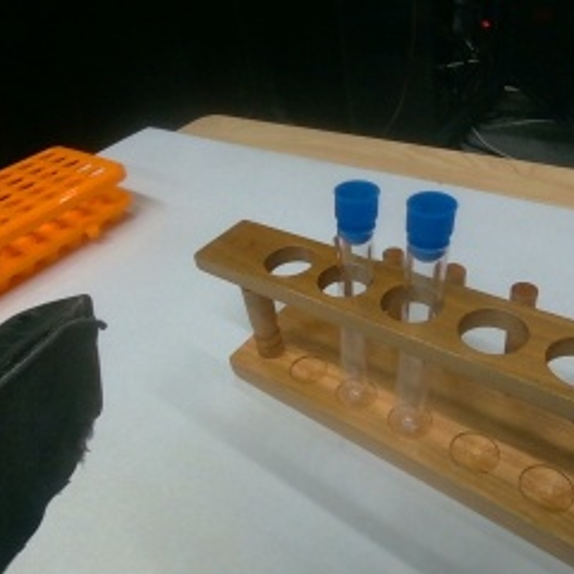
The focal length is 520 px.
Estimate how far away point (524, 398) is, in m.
0.16
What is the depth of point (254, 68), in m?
1.68
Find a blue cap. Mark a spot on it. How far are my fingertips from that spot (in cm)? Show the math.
Where the fingertips would meet: pixel (339, 316), depth ~ 11.2 cm
Blue cap: pixel (357, 194), depth ~ 18.2 cm
Forward = object depth - fingertip depth = 18.2 - 11.2 = 7.0 cm
Right of the fingertips ~ 1.2 cm
Down from the fingertips ~ -3.8 cm
Total distance = sqrt(forward**2 + right**2 + down**2) = sqrt(7.0**2 + 1.2**2 + (-3.8)**2) = 8.1 cm
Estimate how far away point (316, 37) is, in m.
1.55
